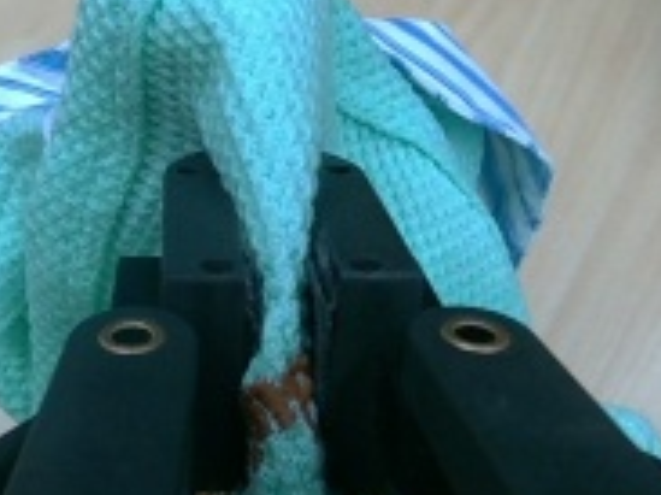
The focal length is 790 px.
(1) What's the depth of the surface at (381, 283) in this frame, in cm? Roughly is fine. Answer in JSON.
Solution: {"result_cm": 8}
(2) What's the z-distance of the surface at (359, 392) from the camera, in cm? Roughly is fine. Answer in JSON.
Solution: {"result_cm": 9}
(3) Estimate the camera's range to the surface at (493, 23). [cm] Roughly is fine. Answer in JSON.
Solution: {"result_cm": 36}
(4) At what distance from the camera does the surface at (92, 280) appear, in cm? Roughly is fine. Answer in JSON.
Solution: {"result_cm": 12}
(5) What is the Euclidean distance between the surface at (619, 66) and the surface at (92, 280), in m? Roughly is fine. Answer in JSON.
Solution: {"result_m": 0.29}
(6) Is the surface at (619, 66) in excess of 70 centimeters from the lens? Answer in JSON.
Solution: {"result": false}
